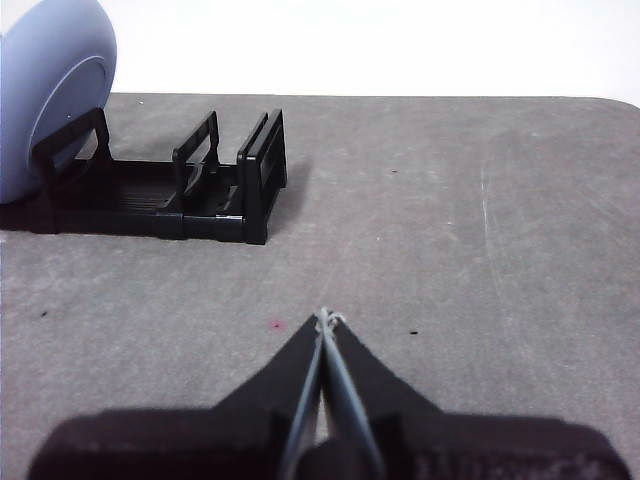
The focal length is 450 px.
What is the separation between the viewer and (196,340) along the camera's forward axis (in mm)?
287

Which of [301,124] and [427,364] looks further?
[301,124]

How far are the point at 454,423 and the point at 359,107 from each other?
0.666 m

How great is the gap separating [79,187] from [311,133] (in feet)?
0.935

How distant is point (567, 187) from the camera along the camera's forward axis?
0.457 m

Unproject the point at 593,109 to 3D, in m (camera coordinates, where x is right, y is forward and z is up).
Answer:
(0.387, 0.661, 0.189)

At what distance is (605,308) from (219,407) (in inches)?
12.22

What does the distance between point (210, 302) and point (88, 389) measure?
3.57 inches

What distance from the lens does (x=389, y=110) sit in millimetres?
669

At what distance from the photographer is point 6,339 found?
0.286 metres

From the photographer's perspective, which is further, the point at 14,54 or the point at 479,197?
the point at 479,197

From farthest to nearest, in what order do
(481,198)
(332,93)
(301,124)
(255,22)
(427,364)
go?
(332,93) > (255,22) > (301,124) > (481,198) > (427,364)

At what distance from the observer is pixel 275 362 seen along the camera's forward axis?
0.096 metres

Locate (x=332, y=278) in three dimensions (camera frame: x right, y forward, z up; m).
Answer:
(0.003, 0.339, -0.030)

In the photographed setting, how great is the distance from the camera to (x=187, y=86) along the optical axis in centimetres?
74.5

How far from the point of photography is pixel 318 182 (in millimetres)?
476

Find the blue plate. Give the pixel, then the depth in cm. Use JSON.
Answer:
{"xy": [50, 96], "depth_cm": 33.5}

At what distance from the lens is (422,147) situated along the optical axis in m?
0.551
